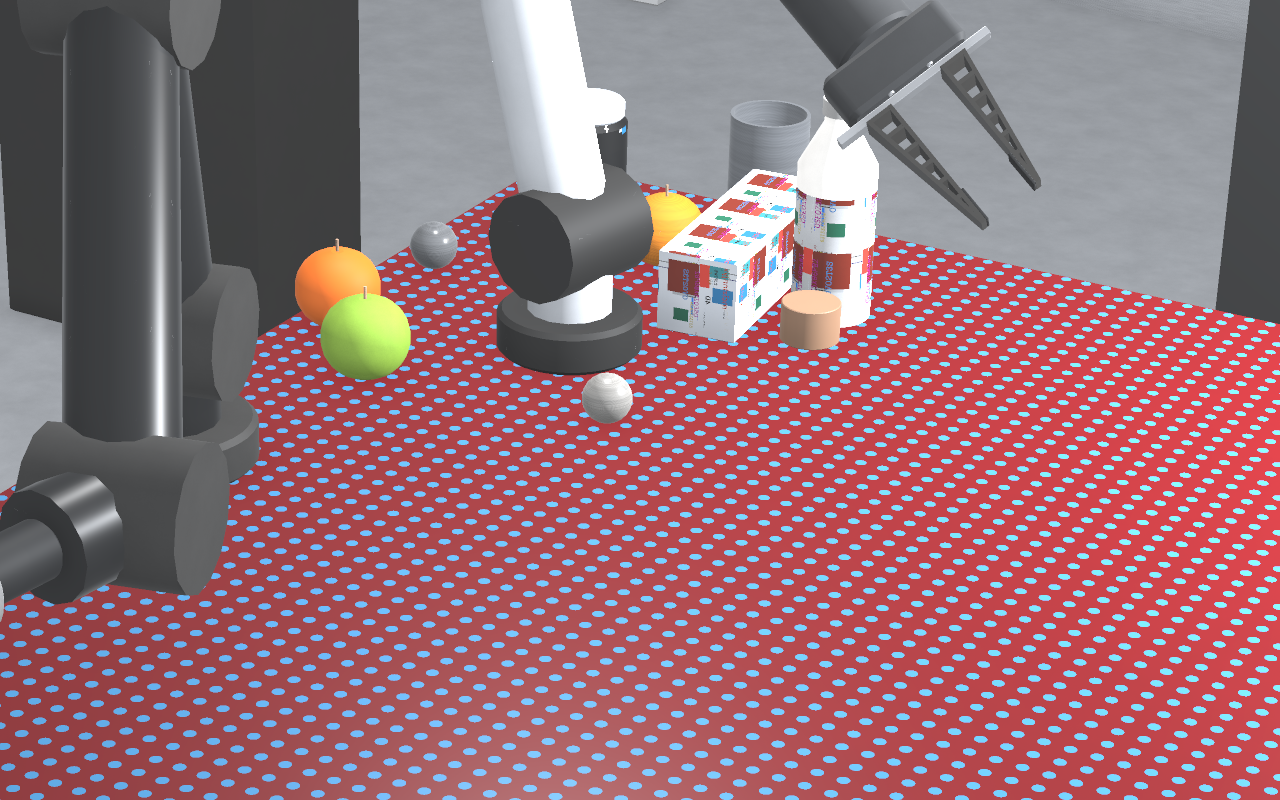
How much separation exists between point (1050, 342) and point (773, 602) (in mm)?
511

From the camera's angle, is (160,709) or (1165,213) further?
(1165,213)

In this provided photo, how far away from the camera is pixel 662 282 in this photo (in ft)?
8.579

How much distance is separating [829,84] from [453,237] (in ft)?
1.738

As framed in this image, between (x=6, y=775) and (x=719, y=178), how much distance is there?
2.882 meters

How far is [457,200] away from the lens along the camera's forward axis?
4.665 m

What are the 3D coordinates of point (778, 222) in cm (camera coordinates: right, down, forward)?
(11.3, -14.5, 266.4)

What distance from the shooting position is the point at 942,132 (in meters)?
4.976

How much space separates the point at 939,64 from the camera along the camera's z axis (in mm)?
2287

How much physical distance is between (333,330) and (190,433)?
190 mm

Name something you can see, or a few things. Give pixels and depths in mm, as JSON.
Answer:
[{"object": "ball", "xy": [607, 398], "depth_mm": 2445}]

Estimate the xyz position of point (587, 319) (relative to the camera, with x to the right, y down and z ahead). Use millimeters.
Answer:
(-41, -63, 2551)

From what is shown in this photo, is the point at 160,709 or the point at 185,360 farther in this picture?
the point at 185,360

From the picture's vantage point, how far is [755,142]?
9.082 ft

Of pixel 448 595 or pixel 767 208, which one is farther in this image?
pixel 767 208

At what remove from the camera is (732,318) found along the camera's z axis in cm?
260.1

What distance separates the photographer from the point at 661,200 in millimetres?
2726

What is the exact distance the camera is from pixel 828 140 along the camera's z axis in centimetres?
259.4
